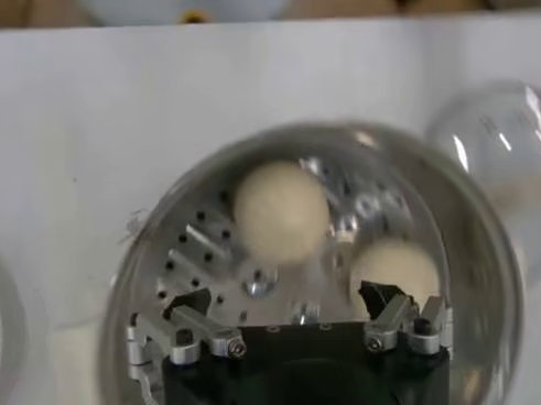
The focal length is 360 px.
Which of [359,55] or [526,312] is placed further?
[526,312]

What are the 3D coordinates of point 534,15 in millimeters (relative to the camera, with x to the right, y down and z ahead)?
(371, -262, 513)

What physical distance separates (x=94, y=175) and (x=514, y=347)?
43.2 cm

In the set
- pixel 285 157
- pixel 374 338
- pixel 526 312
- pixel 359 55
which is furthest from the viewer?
pixel 526 312

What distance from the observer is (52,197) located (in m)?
0.399

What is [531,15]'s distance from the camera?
1.680 ft

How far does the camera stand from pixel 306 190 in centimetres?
26.5

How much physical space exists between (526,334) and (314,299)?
1.490ft

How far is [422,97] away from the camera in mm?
488

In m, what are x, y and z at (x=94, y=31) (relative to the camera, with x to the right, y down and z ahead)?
(-0.190, -0.184, 0.389)

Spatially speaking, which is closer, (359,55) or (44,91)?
(44,91)

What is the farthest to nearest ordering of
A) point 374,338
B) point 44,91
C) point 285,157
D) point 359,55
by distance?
point 359,55 > point 44,91 > point 285,157 > point 374,338

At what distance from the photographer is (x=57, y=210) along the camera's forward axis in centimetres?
40.2

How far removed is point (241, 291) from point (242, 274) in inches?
0.54

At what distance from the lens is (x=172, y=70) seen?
0.412 metres

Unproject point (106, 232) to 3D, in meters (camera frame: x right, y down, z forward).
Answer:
(-0.190, 0.035, 0.417)

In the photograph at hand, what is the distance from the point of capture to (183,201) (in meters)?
0.270

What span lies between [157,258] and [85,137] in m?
0.212

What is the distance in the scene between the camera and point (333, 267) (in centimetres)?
31.0

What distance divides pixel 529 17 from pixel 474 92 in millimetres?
136

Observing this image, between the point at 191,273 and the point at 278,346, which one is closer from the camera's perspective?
the point at 278,346

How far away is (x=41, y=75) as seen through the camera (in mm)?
382

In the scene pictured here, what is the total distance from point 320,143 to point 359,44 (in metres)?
0.249
